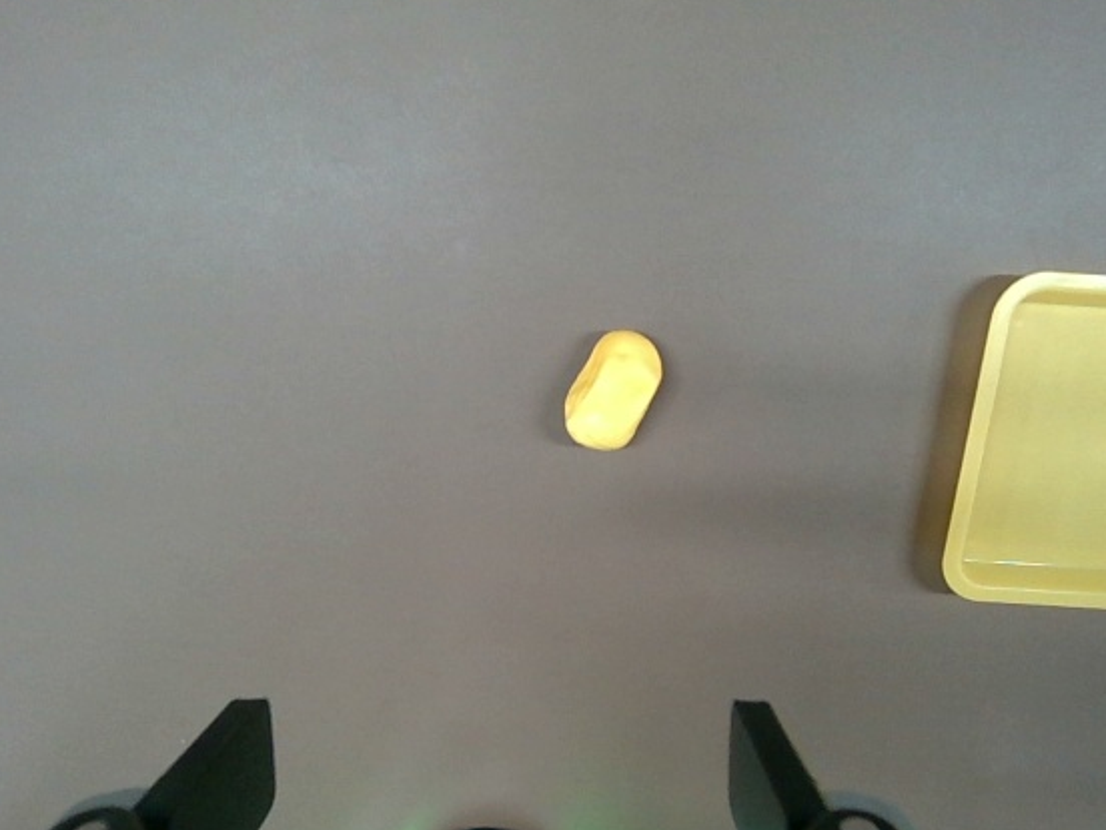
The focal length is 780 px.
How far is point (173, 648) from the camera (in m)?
0.701
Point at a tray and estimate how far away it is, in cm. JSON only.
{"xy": [1076, 440], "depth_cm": 62.0}
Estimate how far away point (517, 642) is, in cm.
68.6
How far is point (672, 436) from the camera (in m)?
0.634
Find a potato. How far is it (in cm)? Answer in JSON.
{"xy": [612, 391], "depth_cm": 59.0}
